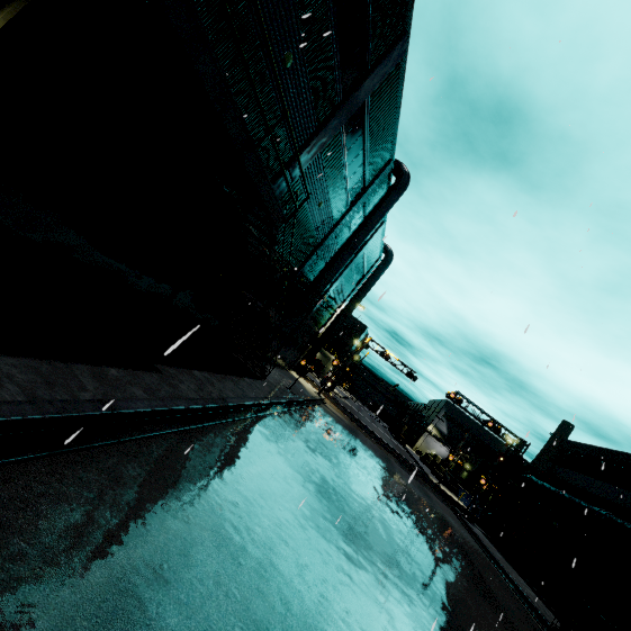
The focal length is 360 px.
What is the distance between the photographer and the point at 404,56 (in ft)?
49.1

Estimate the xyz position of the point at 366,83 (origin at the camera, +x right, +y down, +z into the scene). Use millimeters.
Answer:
(2004, -9086, 13807)

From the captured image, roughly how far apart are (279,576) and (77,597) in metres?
3.23

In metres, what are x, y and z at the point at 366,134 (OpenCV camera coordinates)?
(2.47, -8.74, 17.04)

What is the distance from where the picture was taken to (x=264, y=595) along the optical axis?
5068 mm

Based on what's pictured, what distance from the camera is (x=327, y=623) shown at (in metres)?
5.51

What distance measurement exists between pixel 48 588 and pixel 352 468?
15262mm

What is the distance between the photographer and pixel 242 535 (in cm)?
593

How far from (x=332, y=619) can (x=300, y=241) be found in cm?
1578

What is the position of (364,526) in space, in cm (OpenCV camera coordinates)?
(149, 624, 1077)

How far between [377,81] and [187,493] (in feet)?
51.5

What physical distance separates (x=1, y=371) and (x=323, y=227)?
1698 cm

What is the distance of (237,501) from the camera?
6815 mm

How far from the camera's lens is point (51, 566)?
3396 millimetres

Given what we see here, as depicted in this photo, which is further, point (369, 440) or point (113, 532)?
point (369, 440)

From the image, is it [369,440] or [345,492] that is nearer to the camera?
[345,492]

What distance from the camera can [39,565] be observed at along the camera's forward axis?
10.9 ft

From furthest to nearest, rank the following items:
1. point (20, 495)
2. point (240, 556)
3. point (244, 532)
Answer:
point (244, 532)
point (240, 556)
point (20, 495)

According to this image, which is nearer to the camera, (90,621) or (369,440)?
(90,621)

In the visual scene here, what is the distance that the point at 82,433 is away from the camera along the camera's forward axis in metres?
5.23

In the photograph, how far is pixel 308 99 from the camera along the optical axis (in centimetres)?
1200

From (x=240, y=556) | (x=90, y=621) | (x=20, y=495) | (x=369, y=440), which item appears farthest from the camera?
(x=369, y=440)

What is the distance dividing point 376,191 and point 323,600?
22.1 meters
